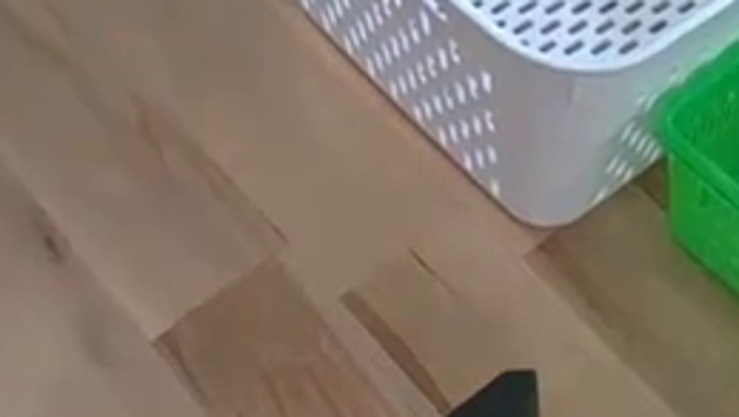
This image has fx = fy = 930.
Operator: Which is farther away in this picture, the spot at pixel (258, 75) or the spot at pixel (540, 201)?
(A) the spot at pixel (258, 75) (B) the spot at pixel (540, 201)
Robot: (A)
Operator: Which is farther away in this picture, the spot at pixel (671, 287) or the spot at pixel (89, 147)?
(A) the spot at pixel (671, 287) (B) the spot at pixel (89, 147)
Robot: (B)
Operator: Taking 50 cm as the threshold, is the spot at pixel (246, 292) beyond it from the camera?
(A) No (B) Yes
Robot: (A)
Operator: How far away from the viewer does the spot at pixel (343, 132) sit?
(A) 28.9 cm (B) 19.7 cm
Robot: (A)
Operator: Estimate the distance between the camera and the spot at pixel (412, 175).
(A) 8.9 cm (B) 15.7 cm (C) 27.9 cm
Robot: (C)
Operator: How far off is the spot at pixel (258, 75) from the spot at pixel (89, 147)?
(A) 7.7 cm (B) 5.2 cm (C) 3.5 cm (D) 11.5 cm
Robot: (B)
